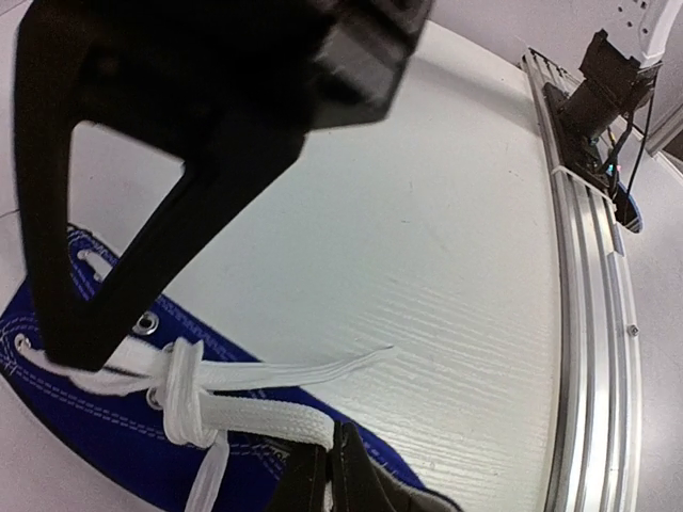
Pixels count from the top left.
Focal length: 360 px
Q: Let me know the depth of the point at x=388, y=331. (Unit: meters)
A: 0.202
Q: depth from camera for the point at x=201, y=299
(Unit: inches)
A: 7.2
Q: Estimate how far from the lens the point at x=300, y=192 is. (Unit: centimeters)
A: 23.5
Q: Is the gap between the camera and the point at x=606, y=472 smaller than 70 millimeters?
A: nope
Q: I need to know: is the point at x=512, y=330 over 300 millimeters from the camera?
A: nope
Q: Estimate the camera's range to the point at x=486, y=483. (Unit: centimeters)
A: 16.7
